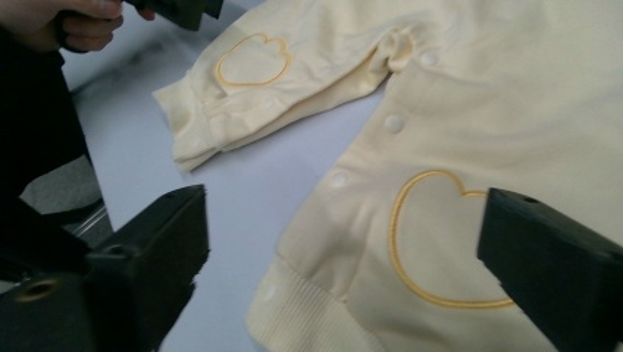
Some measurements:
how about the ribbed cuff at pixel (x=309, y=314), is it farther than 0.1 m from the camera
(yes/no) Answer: Yes.
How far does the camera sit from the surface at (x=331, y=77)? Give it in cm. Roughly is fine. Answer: 20 cm.
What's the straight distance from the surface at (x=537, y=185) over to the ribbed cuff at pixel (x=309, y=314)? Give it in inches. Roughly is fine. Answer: 5 in.
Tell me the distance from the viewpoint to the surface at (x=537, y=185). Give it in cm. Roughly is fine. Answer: 14 cm.
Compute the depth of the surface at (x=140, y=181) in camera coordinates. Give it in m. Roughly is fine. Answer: 0.24 m.
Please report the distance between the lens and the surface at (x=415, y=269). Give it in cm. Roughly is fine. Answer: 14 cm.
